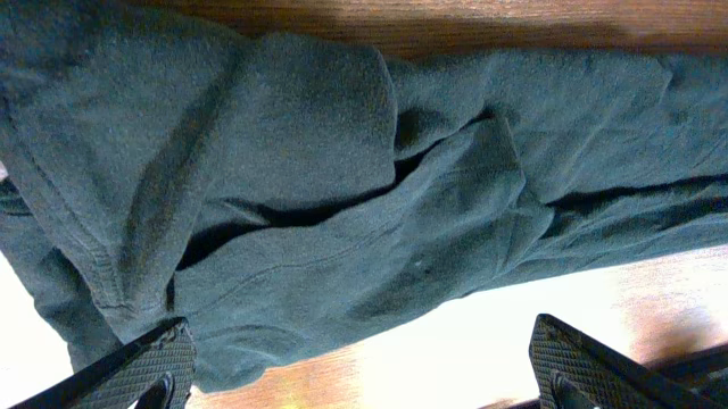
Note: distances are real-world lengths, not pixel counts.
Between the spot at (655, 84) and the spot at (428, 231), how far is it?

13.7 centimeters

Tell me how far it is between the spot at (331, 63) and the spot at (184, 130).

5.7 centimeters

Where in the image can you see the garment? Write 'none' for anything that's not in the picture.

(340, 170)

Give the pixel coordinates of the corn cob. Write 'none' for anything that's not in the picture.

none

